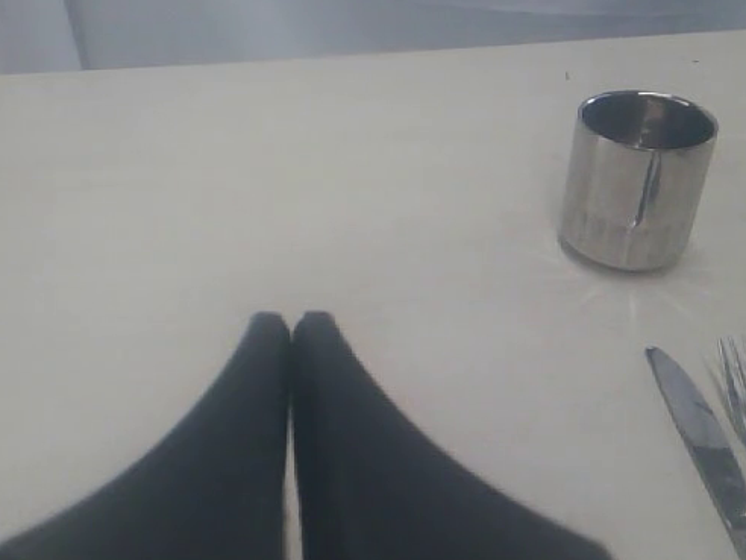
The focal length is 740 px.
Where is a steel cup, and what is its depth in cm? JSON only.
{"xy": [639, 176], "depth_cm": 37.6}
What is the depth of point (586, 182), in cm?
39.8
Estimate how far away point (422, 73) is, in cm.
65.2
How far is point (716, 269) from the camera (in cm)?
40.6
